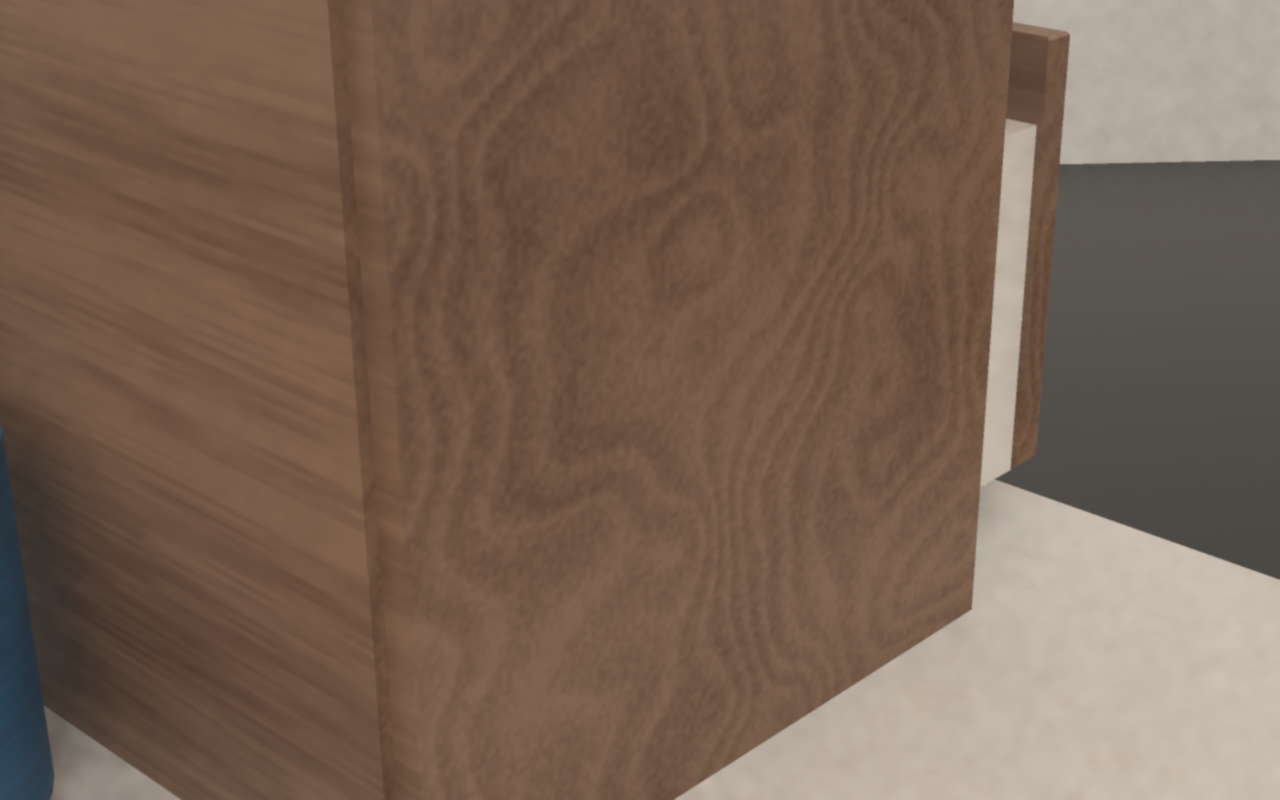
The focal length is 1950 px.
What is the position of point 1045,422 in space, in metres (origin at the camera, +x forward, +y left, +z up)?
(2.883, -0.599, -0.033)

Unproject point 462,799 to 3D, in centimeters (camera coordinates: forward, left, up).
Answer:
(44.3, 4.0, -9.1)

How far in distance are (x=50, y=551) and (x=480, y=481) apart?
15.8cm

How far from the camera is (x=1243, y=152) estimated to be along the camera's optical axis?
13.449 ft

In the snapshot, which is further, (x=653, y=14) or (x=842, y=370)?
(x=842, y=370)

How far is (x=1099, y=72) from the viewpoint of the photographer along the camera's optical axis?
4.016m

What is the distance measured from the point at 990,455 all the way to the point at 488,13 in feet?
0.993

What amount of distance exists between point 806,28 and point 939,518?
169mm

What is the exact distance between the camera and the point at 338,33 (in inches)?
14.54

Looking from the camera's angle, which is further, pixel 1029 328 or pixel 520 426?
pixel 1029 328

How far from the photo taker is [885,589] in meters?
0.554

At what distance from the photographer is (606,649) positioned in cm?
46.7

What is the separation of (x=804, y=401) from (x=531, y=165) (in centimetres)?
12.5

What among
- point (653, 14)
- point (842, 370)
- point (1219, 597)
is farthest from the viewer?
point (1219, 597)

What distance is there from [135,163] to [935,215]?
0.692ft

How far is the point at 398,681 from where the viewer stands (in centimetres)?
42.5

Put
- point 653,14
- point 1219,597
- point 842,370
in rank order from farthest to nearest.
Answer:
1. point 1219,597
2. point 842,370
3. point 653,14

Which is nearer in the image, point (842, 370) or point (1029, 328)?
point (842, 370)

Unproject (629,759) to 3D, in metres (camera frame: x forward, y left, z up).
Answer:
(0.486, 0.003, -0.090)

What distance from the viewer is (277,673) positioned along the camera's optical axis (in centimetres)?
45.3

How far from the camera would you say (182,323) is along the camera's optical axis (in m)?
0.436

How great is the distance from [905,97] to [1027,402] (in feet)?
0.564

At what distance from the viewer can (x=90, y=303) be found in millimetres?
462
